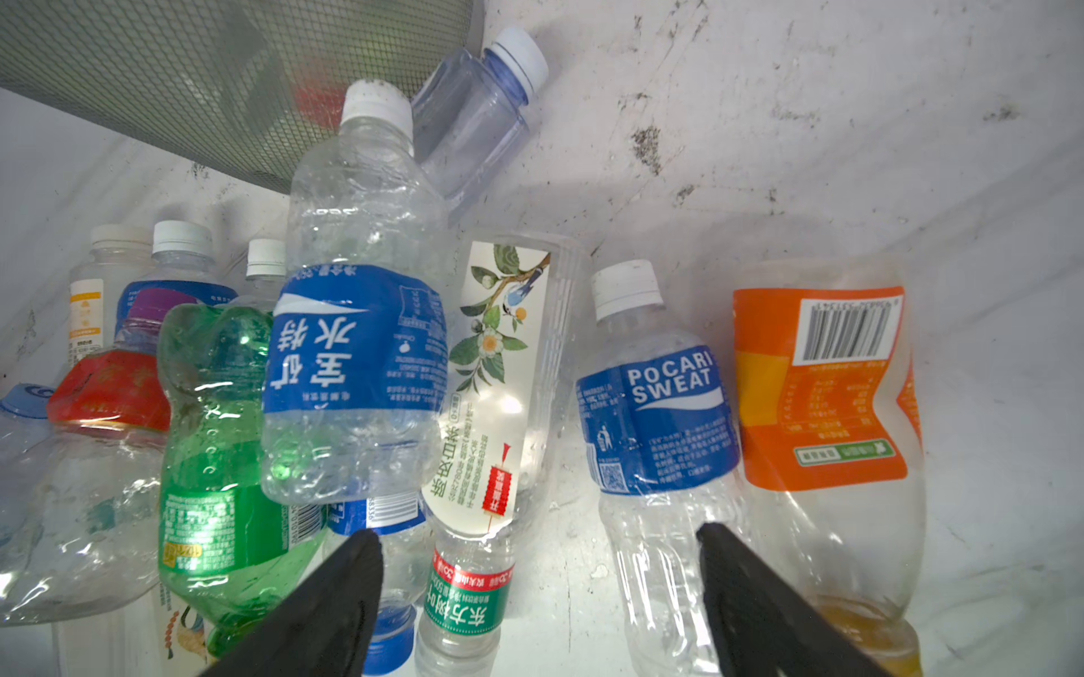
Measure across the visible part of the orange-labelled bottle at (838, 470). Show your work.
Real size ≈ 6.6 cm
Endpoints: (746, 478), (924, 463)
Size in pixels = √((924 − 746)² + (478 − 463)²) = 179 px
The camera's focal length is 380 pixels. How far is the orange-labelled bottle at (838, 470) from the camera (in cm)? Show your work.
Depth = focal length × real size ÷ size in pixels = 380 × 6.6 ÷ 179 = 14.0 cm
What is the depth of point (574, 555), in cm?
20.8
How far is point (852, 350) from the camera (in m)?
0.14
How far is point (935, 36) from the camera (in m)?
0.18
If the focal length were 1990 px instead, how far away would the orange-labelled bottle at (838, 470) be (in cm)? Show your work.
Depth = focal length × real size ÷ size in pixels = 1990 × 6.6 ÷ 179 = 73.4 cm
